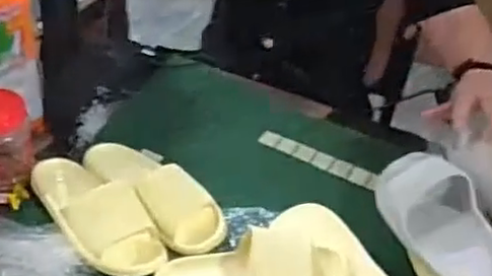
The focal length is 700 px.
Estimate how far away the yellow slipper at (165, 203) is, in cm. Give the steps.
Opposite edges: (102, 143), (213, 250)
True size across the view ≈ 22.2 cm
Size in the image = sqrt((213 - 102)^2 + (250 - 143)^2) = 154 px
Depth = focal length * true size / size in the image = 700 * 22.2 / 154 = 100.9 cm
